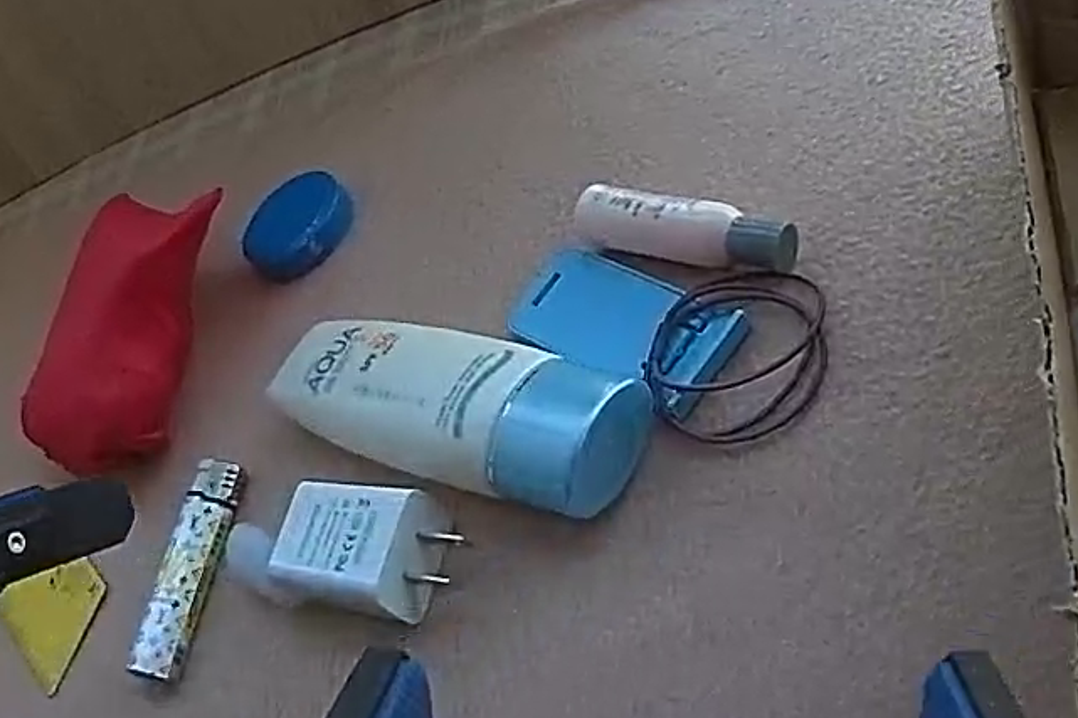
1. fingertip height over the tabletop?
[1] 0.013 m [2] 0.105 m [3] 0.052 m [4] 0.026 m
[2] 0.105 m
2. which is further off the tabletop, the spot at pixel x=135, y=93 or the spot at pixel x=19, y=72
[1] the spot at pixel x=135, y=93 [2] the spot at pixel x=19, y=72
[2] the spot at pixel x=19, y=72
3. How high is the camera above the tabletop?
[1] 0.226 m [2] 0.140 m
[1] 0.226 m
